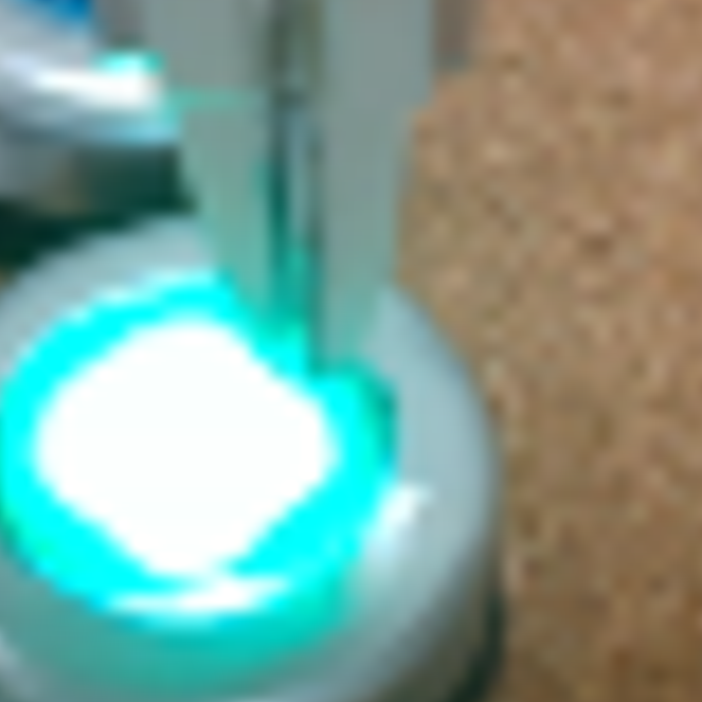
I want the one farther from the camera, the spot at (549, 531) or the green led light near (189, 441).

the spot at (549, 531)

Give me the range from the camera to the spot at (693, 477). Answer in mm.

~241 mm

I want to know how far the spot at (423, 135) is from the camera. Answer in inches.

~10.7 in

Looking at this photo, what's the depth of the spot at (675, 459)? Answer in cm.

~24.2 cm

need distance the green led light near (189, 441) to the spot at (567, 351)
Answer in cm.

~7.1 cm

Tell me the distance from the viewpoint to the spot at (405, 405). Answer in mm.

~205 mm

